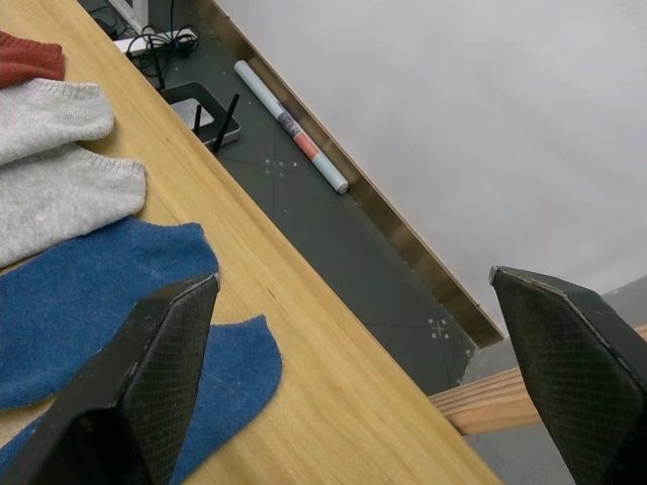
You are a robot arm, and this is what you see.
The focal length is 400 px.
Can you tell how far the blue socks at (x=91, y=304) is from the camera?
9.5 in

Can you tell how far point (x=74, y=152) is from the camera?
11.5 in

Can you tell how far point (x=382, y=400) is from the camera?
11.3 in

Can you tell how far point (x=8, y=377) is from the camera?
8.0 in

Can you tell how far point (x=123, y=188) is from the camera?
11.5 in

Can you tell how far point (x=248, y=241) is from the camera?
12.4 in

